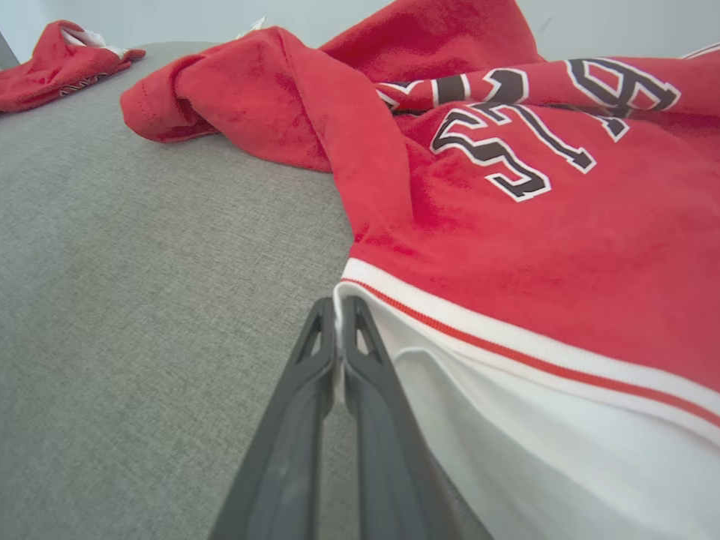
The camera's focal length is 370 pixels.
range delta the point at (91, 150) minus the point at (334, 208)	7 centimeters
estimated 3D distance, the point at (91, 150) to the point at (187, 325)	19 centimeters
the point at (203, 517) ↔ the point at (625, 116) distance	26 centimeters
depth separation the point at (203, 517) to the point at (187, 325)	4 centimeters
camera depth of the point at (532, 285)	13 centimeters
camera distance difference the point at (625, 116) vs the point at (66, 429)	7 centimeters
d(the point at (532, 285), the point at (334, 208))	10 centimeters
